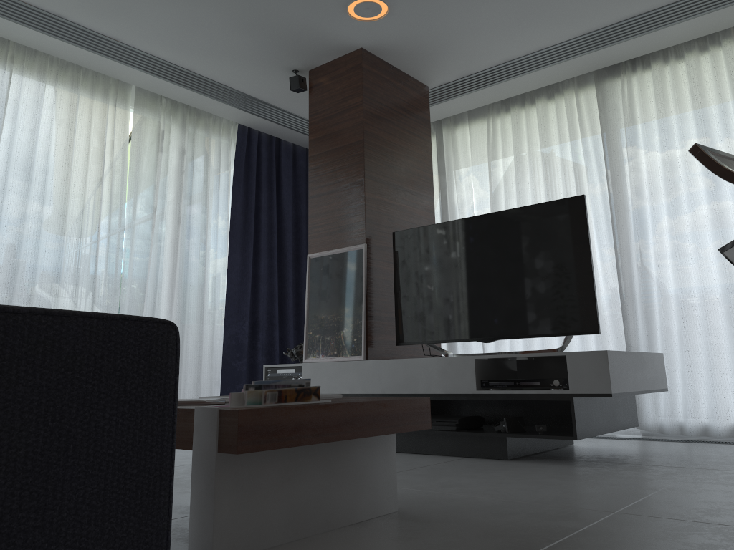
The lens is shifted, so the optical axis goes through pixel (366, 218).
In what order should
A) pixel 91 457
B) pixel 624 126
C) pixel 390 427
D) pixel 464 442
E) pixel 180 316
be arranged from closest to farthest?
pixel 91 457, pixel 390 427, pixel 464 442, pixel 624 126, pixel 180 316

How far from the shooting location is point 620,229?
4.39 m

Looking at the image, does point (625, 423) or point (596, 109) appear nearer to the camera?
point (625, 423)

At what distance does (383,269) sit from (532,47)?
182 centimetres

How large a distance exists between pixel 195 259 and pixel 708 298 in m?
3.63

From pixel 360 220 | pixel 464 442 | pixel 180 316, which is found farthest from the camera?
pixel 180 316

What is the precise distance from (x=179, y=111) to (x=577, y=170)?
312 centimetres

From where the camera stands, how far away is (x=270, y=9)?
3.78 metres

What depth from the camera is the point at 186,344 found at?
4.78 m

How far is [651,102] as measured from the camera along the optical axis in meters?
4.45

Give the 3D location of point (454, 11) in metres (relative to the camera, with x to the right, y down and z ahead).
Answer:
(0.53, -1.26, 3.84)

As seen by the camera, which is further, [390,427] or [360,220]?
[360,220]

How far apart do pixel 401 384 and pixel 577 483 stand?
4.09 ft

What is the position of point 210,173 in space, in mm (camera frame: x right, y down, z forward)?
(-1297, -372, 5243)

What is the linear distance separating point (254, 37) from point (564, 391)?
9.23ft

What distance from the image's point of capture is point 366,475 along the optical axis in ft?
6.21

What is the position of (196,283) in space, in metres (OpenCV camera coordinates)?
(-1.32, 0.51, 4.90)

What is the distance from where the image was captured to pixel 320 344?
3.95 m

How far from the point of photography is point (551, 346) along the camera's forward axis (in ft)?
15.1

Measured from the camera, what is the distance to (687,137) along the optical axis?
13.9ft

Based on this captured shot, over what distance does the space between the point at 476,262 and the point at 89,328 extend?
2.90 meters

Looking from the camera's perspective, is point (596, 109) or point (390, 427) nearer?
point (390, 427)

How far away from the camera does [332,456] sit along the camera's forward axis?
1797 mm
